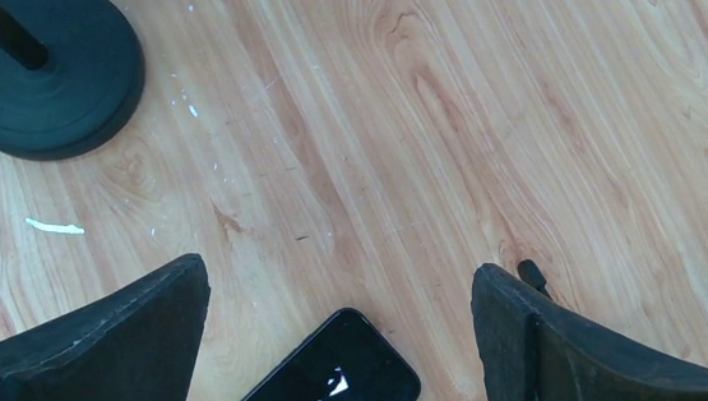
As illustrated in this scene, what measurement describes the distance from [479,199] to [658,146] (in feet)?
0.471

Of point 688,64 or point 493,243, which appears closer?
point 493,243

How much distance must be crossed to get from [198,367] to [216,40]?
0.205 m

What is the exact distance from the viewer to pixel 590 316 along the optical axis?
35.8 cm

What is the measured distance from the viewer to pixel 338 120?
1.177 ft

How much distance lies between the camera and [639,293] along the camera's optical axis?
1.201 ft

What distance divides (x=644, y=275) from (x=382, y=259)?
0.182m

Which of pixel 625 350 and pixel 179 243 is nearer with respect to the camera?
pixel 625 350

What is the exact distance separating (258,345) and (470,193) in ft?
0.544

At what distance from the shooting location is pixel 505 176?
36.8cm

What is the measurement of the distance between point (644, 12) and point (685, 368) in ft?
1.337

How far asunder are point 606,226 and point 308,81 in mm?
225

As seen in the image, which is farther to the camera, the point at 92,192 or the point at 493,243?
the point at 493,243

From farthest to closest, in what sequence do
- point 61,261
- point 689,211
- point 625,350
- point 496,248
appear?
point 689,211 > point 496,248 > point 61,261 > point 625,350

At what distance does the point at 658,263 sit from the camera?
0.372 meters

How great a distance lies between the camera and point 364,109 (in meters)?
0.363

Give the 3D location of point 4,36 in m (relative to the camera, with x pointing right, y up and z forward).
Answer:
(-0.178, 0.083, 0.278)

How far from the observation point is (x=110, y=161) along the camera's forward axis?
0.334 meters

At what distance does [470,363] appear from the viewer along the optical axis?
0.342 m

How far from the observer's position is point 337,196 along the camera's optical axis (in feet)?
1.146

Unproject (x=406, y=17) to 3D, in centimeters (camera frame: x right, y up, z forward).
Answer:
(3.6, 12.6, 37.9)

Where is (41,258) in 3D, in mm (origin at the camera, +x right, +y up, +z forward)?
(-182, -34, 319)

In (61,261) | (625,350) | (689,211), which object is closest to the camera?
(625,350)
